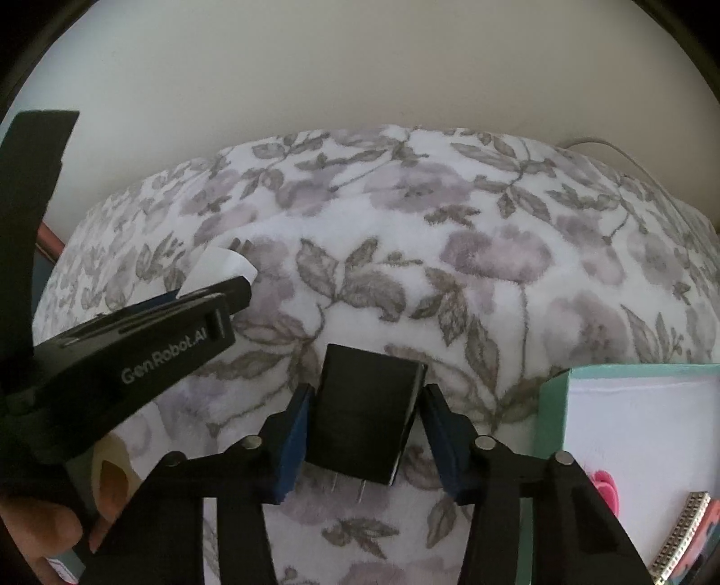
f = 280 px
Prompt: So how far is the point at (366, 279) from the point at (303, 147)?
Options: 0.04 m | 0.37 m | 0.08 m | 0.18 m
Response: 0.18 m

Prompt: nearer the camera? the point at (390, 346) or the point at (149, 290)
Options: the point at (390, 346) | the point at (149, 290)
Response: the point at (390, 346)

Prompt: At what distance from the camera does the point at (366, 279) appear?
Options: 0.08 m | 0.29 m | 0.15 m
Response: 0.15 m

Prompt: Tell me the distance from the camera to the point at (375, 401).
Options: 0.20 m | 0.39 m | 0.10 m
Response: 0.10 m

Prompt: Tell me the distance from the viewpoint to the point at (460, 366).
Options: 0.13 m | 0.28 m
Response: 0.13 m

